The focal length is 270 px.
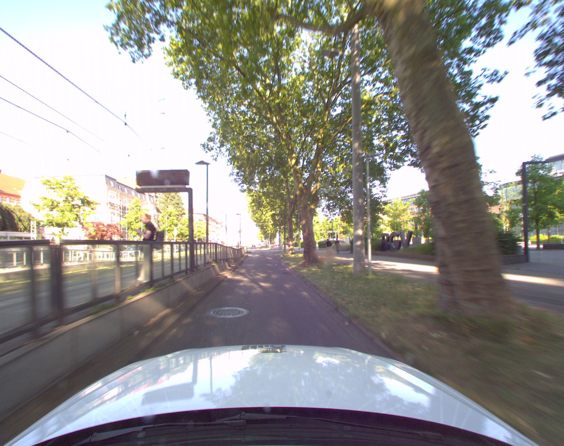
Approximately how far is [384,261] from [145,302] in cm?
1514

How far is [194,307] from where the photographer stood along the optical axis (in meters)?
6.19

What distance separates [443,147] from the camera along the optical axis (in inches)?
161

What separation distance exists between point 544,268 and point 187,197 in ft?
43.6

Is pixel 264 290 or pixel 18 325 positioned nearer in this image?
pixel 18 325

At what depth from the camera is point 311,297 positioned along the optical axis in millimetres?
7947

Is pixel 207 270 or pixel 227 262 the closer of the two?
pixel 207 270

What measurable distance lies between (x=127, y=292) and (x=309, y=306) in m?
4.16

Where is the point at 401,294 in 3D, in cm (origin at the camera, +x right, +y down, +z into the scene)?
(282, 169, 664)

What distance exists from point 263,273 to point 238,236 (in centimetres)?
1534

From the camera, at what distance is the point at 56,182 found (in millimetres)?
28702

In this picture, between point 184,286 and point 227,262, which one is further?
point 227,262

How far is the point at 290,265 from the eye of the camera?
1792 cm

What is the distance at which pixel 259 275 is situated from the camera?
13.3 m

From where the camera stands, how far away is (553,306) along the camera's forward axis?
5318 millimetres

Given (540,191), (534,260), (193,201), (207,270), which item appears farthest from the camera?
(540,191)

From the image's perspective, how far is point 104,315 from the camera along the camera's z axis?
329 centimetres

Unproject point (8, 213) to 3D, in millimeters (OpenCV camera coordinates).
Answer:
(-38781, -1405, 35441)

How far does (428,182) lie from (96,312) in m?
5.01

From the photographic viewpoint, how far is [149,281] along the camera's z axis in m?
5.04

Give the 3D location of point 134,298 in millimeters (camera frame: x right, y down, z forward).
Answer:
(-2432, 1224, 4191)

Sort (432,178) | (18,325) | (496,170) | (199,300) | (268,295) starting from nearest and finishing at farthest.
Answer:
(18,325) < (432,178) < (199,300) < (268,295) < (496,170)

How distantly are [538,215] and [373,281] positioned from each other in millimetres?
23532
